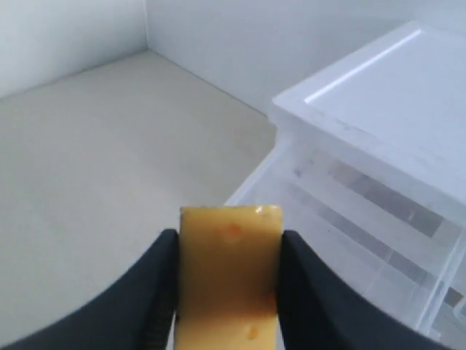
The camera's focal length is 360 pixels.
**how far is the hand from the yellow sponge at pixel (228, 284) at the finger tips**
About 1.2 centimeters.

